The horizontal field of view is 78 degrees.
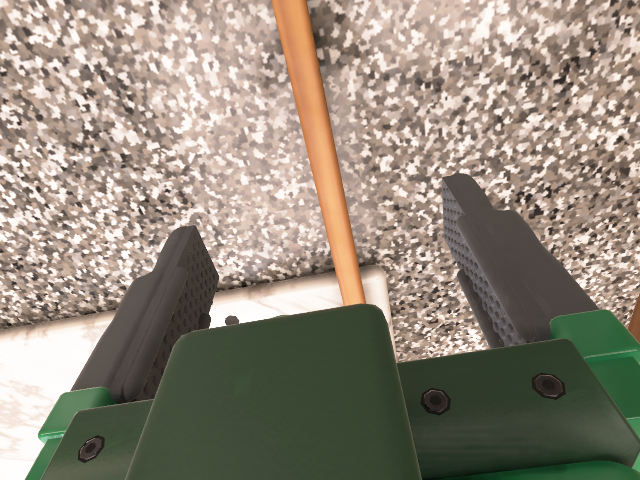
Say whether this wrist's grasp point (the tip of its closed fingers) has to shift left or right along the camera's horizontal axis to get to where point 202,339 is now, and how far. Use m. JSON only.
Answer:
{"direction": "left", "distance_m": 0.017}

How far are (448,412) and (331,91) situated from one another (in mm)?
247

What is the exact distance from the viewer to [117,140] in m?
0.289

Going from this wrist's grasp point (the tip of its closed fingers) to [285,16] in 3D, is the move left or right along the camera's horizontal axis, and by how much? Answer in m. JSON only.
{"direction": "left", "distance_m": 0.021}

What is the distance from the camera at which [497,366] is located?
6.8 cm

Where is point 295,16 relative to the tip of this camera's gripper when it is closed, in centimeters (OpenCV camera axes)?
(-1.5, -12.6, 7.1)

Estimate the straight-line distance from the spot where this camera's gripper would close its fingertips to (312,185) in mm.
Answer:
160

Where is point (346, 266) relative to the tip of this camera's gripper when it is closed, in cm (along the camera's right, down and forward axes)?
(2.1, 2.5, 16.5)

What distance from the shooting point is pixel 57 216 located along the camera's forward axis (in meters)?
0.323

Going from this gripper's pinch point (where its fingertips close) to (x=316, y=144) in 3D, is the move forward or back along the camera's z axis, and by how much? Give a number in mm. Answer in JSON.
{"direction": "forward", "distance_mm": 111}

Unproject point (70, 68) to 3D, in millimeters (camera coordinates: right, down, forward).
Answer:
(-164, -113, 261)

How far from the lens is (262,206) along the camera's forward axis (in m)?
0.323

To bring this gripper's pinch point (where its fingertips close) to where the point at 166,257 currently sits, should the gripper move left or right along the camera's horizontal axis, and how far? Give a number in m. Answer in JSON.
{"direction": "left", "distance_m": 0.054}

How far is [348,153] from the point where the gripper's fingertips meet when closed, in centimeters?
15.5

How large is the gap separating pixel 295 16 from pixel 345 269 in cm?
18.4

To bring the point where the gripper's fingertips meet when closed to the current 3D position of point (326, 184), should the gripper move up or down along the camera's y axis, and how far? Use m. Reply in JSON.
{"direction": "up", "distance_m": 0.036}

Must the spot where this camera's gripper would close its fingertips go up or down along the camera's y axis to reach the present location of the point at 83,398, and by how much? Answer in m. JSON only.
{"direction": "down", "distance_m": 0.040}

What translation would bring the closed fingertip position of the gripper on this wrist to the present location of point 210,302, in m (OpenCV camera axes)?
(-0.043, 0.028, -0.004)

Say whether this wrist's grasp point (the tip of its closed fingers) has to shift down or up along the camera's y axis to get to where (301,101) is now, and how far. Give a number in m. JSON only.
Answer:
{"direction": "up", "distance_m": 0.085}
